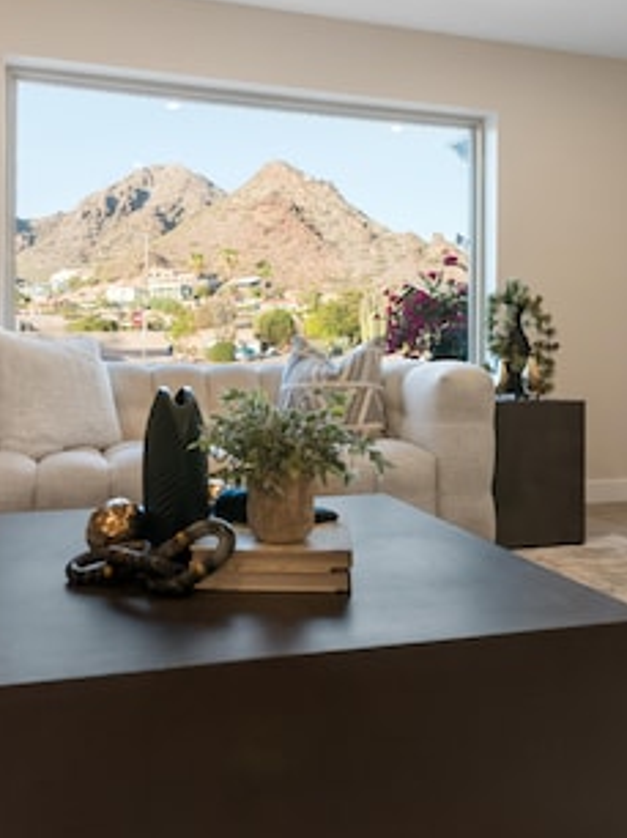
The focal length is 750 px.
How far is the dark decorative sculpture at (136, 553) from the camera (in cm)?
125.0
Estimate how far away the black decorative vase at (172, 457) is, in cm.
133.4
